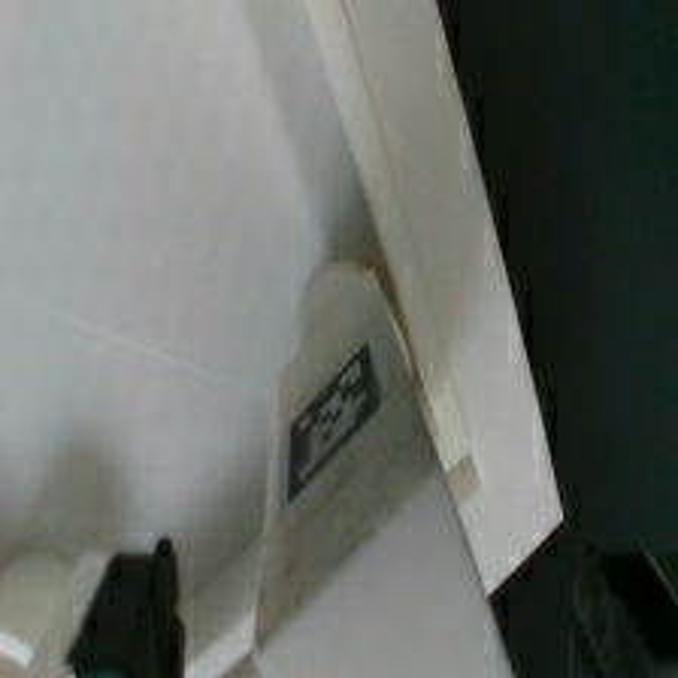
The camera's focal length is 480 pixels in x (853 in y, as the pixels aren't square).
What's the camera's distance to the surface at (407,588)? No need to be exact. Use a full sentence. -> From the look of it, the surface at (407,588) is 69 millimeters from the camera.
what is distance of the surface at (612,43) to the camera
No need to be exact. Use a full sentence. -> The surface at (612,43) lies at roughly 151 millimeters from the camera.
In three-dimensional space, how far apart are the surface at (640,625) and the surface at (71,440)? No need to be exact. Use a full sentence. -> From the surface at (640,625) to the surface at (71,440) it is 152 millimeters.
